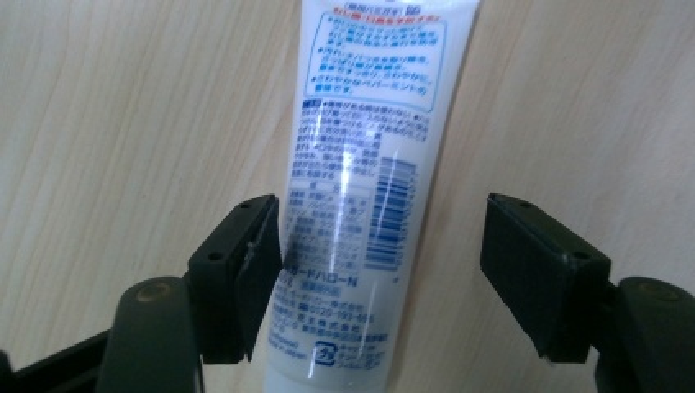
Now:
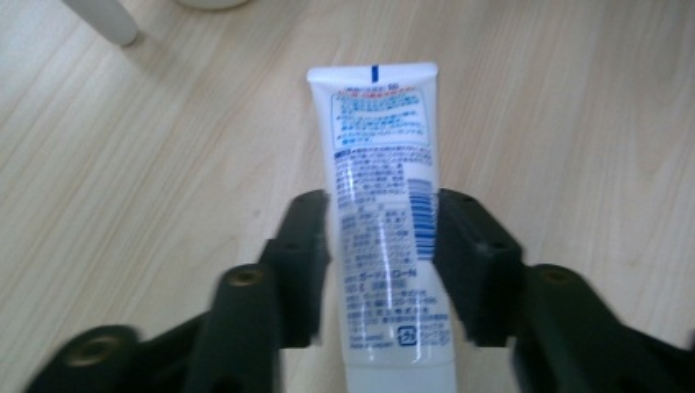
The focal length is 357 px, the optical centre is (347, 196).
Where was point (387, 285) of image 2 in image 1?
moved
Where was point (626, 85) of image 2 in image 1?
out of view
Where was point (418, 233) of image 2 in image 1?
moved
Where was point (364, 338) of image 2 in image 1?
moved
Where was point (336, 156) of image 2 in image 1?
moved
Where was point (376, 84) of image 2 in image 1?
moved
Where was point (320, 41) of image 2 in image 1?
out of view
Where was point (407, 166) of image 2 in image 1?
moved
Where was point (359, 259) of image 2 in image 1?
moved
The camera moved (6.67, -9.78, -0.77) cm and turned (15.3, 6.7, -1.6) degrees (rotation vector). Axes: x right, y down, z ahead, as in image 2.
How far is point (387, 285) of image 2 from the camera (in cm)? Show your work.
Match in image 1: it moved, so can't triangulate
Depth by eye: about 10.5 cm
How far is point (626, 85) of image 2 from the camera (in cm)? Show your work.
Match in image 1: out of view, so can't triangulate
Depth by eye: about 17.7 cm
